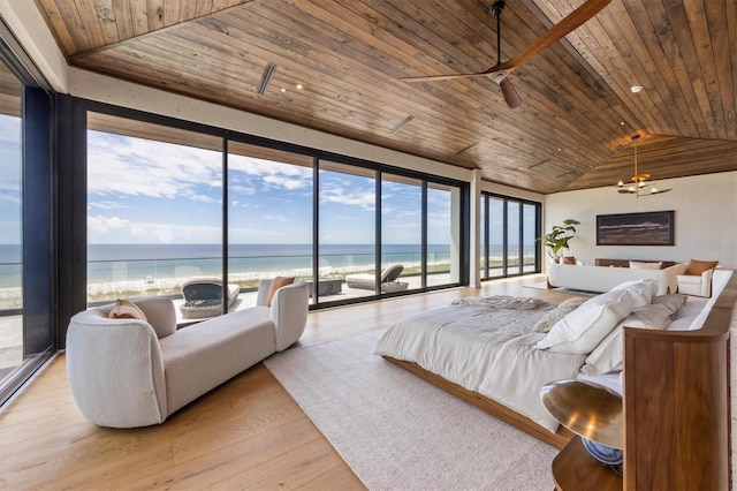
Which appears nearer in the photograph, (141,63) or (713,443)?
(713,443)

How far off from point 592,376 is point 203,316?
4200 millimetres

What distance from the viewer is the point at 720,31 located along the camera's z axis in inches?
120

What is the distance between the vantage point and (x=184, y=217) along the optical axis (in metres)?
4.02

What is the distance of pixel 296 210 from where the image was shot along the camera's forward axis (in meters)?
5.31

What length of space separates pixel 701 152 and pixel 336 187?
8.31 meters

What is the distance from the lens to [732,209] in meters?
7.38

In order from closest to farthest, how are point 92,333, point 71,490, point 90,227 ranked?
point 71,490, point 92,333, point 90,227

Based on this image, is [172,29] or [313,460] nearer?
[313,460]

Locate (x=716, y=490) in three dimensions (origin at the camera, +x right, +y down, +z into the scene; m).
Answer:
(0.86, 0.60, 0.76)

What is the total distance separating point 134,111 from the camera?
3523 mm

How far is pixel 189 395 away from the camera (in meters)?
2.10

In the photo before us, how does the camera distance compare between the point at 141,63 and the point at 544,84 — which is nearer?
the point at 141,63

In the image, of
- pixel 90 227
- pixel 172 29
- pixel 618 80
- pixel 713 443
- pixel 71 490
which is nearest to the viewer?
pixel 713 443

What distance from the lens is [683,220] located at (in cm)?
803

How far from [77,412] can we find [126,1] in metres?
3.10

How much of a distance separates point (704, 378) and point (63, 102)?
16.1 ft

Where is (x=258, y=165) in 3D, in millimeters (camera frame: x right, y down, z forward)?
(-1715, -1248, 4828)

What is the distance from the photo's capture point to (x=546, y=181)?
908cm

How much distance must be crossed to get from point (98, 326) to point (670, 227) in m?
11.6

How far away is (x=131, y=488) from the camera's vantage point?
147cm

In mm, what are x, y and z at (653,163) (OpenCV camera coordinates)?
(7178, -2074, 7797)

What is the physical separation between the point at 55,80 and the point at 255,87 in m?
1.83
